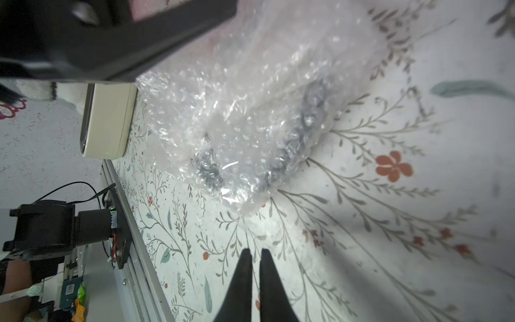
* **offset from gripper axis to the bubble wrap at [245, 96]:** left 0.6 cm and up 7.1 cm
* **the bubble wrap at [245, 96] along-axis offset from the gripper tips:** 4.2 cm
